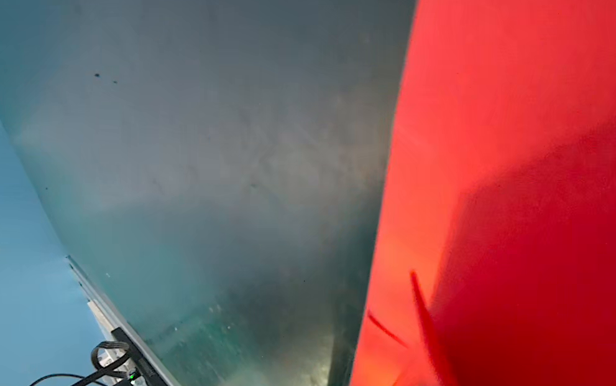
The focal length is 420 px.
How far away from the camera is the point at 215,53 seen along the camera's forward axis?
9.9 centimetres

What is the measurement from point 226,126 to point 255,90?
0.064 feet

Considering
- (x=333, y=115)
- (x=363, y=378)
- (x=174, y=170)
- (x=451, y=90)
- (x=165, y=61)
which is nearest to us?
(x=451, y=90)

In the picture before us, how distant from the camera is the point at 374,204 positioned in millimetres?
74

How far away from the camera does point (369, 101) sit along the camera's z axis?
6.6 centimetres

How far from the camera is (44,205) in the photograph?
24.65 inches

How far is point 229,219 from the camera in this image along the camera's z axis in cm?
13.3

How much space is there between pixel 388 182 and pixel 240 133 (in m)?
0.047

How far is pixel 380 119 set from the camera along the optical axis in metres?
0.065

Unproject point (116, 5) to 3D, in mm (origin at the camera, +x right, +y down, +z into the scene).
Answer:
(-50, -48, 132)

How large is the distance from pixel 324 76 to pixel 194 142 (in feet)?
0.214

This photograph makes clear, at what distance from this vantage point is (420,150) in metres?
0.060

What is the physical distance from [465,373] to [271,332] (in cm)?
8.3

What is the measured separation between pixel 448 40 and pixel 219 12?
0.182ft

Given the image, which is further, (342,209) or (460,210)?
(342,209)

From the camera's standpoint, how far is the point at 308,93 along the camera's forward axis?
7.8cm

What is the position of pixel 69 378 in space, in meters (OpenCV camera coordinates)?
(-0.350, 0.267, 0.725)

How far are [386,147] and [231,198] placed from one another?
6.8cm

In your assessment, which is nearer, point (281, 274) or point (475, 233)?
point (475, 233)

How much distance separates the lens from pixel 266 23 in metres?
0.080

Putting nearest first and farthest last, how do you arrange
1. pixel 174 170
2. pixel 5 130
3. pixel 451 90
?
pixel 451 90 → pixel 174 170 → pixel 5 130

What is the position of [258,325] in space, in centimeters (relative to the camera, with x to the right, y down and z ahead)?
(-1.6, 4.3, 15.0)

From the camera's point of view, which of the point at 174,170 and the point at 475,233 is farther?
the point at 174,170
